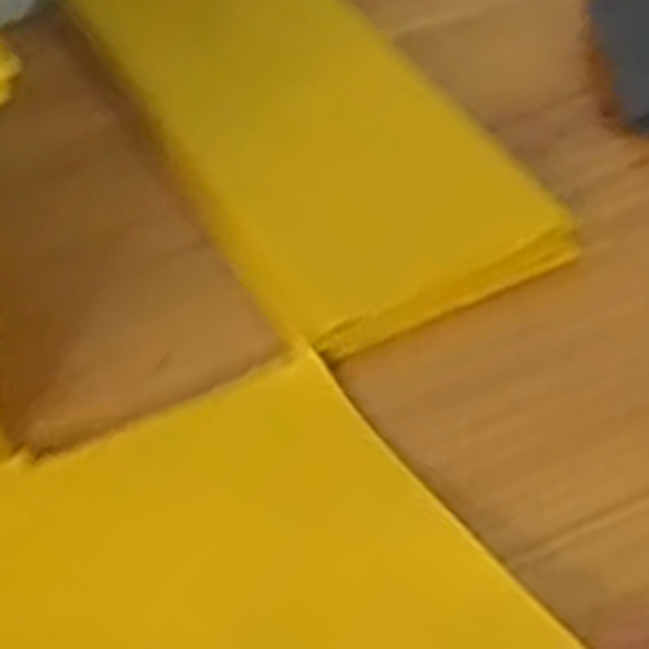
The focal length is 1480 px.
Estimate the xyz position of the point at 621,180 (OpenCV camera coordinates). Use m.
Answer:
(0.132, -0.064, 0.657)

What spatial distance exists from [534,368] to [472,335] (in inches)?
1.11

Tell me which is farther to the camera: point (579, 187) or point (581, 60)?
point (581, 60)

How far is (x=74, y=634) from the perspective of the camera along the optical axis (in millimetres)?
486

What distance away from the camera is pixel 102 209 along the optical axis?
67.7 cm

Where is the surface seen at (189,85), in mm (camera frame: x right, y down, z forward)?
(-66, -116, 723)

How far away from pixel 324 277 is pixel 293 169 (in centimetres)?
7.4

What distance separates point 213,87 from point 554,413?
0.258m

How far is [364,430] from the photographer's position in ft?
1.794

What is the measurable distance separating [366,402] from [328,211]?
0.108 meters

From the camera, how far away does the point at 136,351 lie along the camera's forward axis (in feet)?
1.999

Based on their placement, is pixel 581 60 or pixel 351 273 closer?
pixel 351 273

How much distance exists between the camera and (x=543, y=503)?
52.5 cm

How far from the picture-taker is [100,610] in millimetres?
493

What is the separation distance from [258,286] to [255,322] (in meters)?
0.022

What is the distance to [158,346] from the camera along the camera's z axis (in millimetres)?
609

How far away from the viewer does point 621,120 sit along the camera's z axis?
68.3cm

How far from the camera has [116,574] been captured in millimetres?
502

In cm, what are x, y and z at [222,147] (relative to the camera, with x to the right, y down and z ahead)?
(-4.7, -8.2, 68.6)

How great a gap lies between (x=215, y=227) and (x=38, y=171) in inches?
4.05
